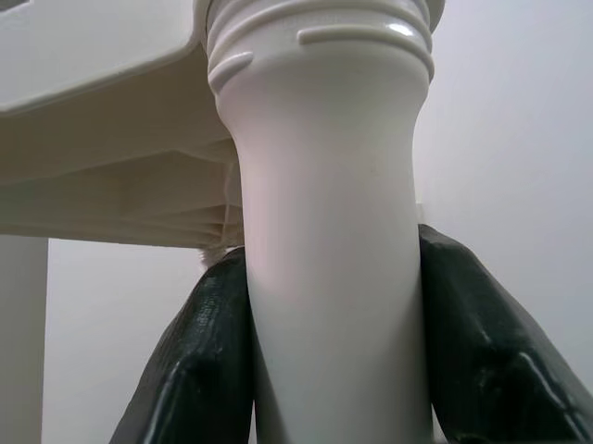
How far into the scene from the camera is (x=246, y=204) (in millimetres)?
76

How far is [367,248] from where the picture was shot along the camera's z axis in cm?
6.6

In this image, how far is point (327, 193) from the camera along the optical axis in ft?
0.21

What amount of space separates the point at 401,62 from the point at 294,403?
0.06 meters

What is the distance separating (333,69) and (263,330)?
4.8 centimetres

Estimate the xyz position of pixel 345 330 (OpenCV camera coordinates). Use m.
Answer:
(0.008, 0.020, 0.066)

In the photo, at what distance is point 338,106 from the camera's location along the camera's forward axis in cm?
6.3

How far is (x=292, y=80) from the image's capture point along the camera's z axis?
62mm

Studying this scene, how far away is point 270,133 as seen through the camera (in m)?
0.07

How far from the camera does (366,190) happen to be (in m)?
0.07

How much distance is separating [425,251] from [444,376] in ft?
0.08

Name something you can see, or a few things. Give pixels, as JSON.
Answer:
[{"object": "white tabletop underside", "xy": [101, 120]}]

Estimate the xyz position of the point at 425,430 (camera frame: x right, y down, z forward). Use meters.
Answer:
(0.025, 0.041, 0.072)

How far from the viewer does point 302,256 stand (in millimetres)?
67
